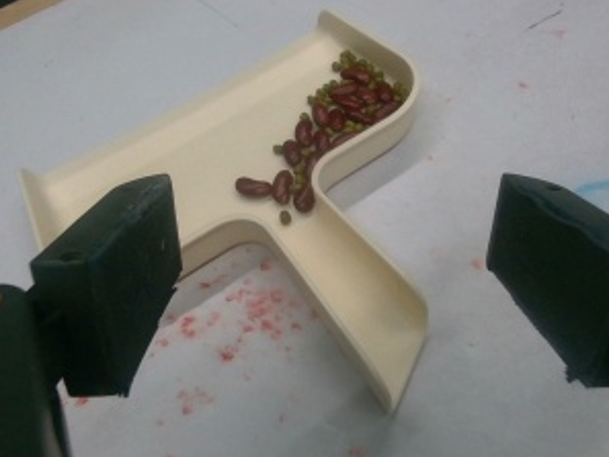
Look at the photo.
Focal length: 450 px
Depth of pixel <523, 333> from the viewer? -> Along the camera's viewing axis, pixel <523, 333> is 5.5 inches out.
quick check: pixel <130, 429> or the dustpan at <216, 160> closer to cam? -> Looking at pixel <130, 429> and the dustpan at <216, 160>, what sits nearer the lens is pixel <130, 429>.
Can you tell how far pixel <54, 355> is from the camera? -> Pixel <54, 355> has a depth from the camera of 2.9 inches.
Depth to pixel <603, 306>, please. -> From where the picture was taken, pixel <603, 306> is about 2.9 inches away.
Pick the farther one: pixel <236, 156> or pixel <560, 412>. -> Depth comparison of pixel <236, 156> and pixel <560, 412>: the farther is pixel <236, 156>.
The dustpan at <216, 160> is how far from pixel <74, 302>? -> Measured in 3D, the distance from pixel <74, 302> to the dustpan at <216, 160> is 5.8 inches.
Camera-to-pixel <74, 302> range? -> From the viewpoint of this photo, pixel <74, 302> is 2.8 inches away.
